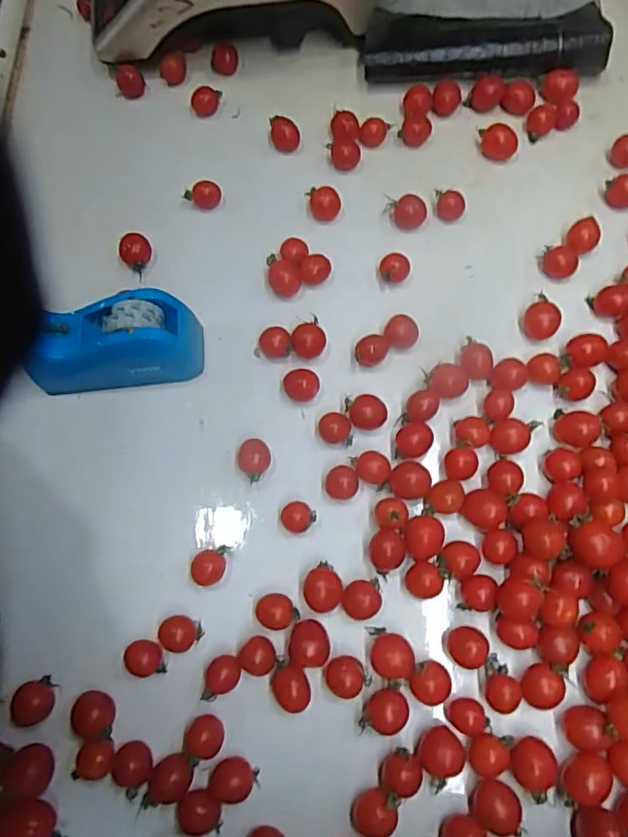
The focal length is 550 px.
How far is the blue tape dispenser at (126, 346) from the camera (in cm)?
47.6
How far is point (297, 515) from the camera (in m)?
0.434
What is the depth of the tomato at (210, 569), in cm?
43.2
